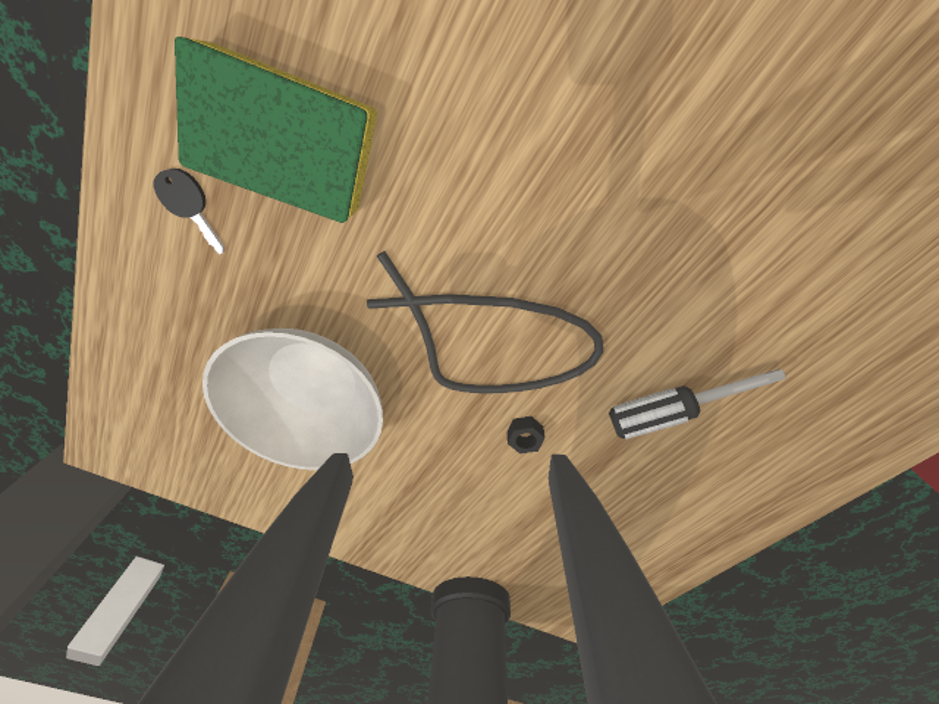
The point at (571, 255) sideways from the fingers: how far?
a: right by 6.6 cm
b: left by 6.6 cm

a: right by 6.6 cm

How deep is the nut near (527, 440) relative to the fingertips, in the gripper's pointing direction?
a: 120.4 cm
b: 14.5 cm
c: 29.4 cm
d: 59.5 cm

b: 14.5 cm

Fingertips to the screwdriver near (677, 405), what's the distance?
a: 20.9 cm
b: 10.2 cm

a: 20.9 cm

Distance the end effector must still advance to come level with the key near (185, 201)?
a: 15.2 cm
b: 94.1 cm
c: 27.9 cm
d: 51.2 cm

a: 15.2 cm

